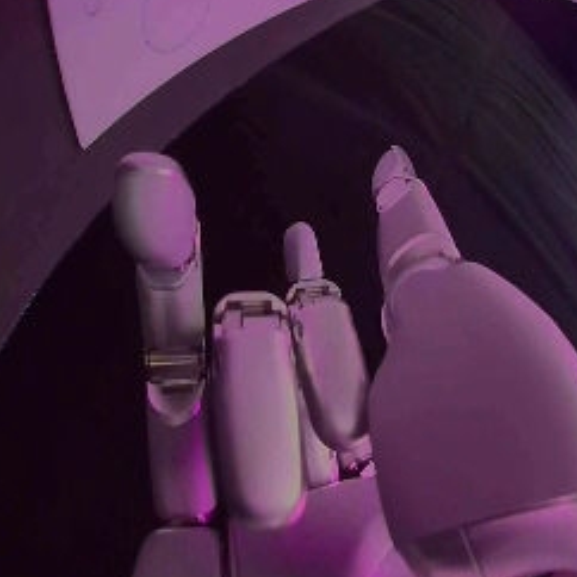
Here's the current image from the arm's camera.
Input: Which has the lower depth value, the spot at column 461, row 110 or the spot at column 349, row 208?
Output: spot at column 349, row 208
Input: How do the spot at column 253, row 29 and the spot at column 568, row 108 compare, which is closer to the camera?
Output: spot at column 253, row 29
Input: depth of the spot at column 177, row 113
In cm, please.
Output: 29.4
